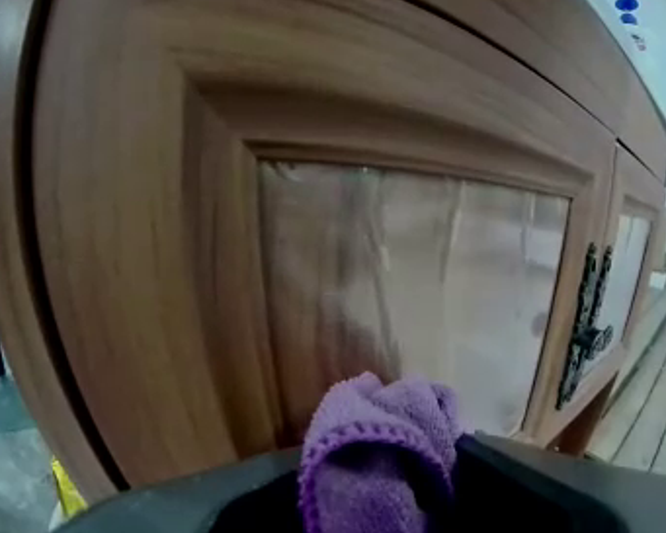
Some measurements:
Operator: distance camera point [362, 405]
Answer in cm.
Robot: 7.4
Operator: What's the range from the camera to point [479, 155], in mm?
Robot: 98
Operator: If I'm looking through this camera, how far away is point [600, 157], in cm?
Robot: 13.2
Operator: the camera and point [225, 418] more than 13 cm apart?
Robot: no
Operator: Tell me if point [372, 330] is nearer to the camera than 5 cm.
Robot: no
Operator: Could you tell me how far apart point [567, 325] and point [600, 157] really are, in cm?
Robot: 11.6
